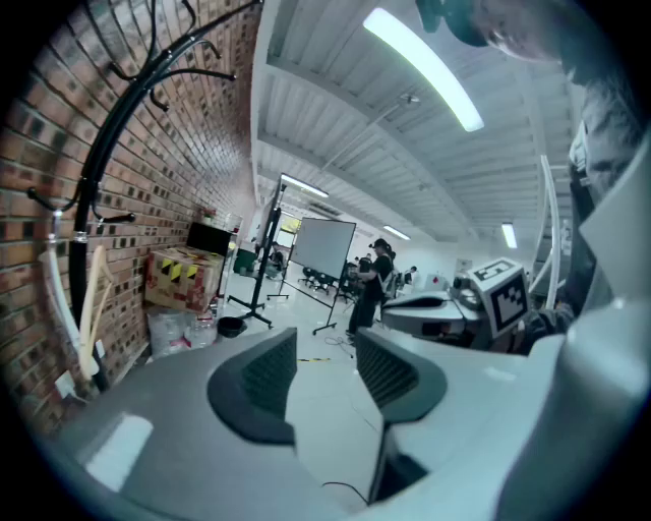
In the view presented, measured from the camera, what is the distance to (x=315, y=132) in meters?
2.16

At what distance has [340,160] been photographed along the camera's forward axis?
276.1cm

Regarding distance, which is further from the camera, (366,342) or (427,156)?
(427,156)

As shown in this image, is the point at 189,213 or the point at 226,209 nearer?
the point at 189,213

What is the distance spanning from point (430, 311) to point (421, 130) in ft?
7.74

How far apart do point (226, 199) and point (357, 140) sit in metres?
2.10

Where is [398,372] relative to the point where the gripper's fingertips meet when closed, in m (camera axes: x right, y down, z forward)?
(0.024, 0.000, -0.053)

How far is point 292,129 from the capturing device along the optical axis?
86.67 inches

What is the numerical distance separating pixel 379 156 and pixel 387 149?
0.729ft

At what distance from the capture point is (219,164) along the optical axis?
109.0cm

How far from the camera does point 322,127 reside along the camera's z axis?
1998 mm

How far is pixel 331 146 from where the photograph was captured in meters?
2.42

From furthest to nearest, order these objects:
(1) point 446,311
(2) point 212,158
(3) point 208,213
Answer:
(3) point 208,213 > (2) point 212,158 > (1) point 446,311

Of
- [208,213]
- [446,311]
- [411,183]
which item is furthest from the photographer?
[411,183]

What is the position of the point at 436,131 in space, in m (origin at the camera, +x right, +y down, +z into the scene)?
(1.336, -1.541, 1.349)

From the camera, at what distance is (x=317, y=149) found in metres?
2.61

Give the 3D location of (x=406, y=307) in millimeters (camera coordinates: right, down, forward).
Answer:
(101, 67, 183)

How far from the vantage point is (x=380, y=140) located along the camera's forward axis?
6.272ft

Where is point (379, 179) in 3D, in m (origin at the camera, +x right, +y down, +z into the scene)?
(1.078, -1.615, 2.948)

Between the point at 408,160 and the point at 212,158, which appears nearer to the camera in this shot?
the point at 212,158

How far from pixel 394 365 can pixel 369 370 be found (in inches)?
1.03

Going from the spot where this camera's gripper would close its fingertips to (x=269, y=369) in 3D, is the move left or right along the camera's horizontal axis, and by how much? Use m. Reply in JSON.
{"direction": "left", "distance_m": 0.038}

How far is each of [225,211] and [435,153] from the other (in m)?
3.00

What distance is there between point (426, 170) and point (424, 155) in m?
0.28

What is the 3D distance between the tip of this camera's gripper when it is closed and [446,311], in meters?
0.13

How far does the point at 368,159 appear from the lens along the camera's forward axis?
7.999 feet

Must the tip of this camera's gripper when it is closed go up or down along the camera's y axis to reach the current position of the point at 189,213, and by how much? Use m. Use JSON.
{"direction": "up", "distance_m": 0.390}
